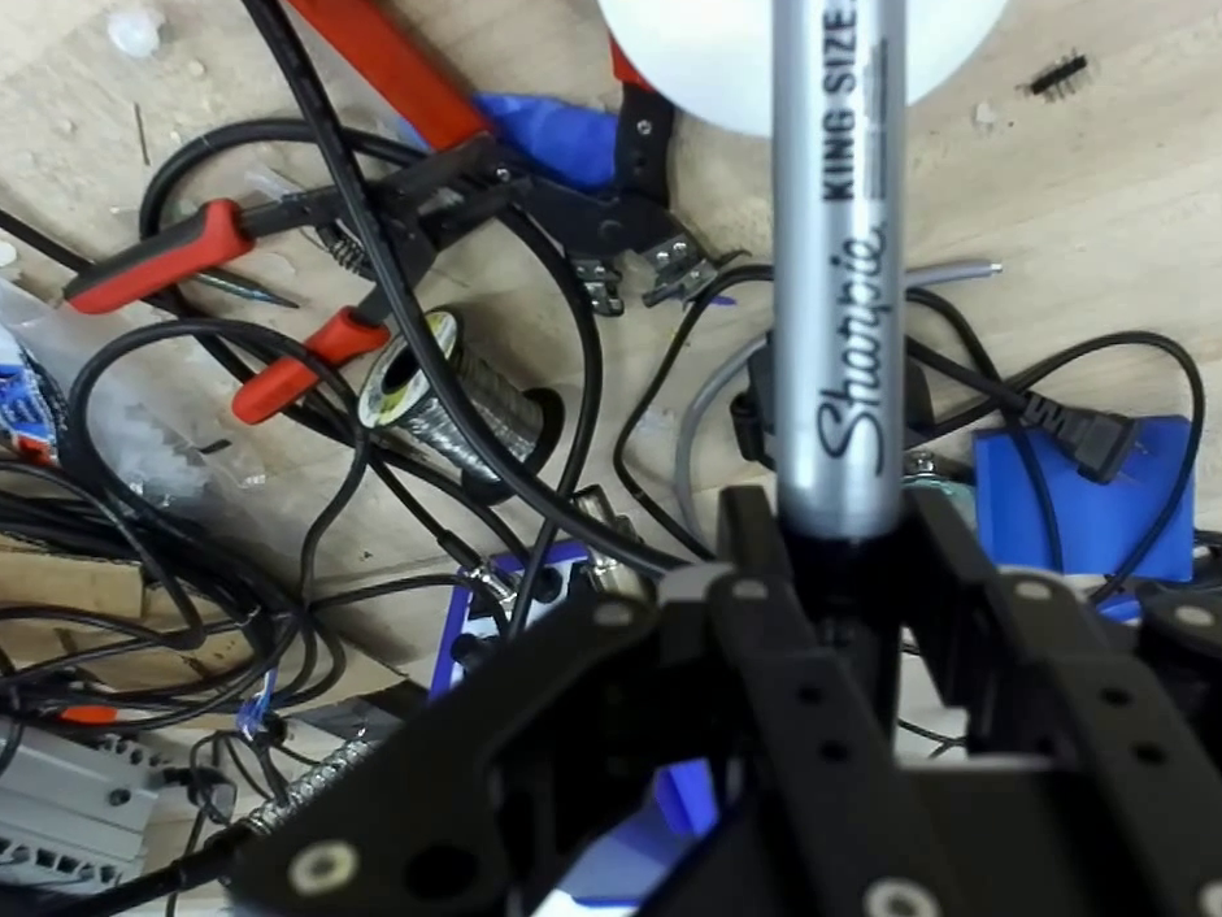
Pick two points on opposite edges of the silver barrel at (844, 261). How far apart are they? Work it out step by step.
Actual size ~ 1.9 cm
Edge pixels: (775, 261), (901, 261)
Size in the image = 901 - 775 = 126 px
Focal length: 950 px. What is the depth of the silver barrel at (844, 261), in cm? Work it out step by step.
Distance = focal length * actual size / size in the image = 950 * 1.9 / 126 = 14.3 cm
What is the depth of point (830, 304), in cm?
14.4
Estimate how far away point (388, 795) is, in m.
0.09
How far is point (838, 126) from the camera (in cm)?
13.7
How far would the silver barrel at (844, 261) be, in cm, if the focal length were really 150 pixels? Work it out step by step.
Distance = focal length * actual size / size in the image = 150 * 1.9 / 126 = 2.3 cm
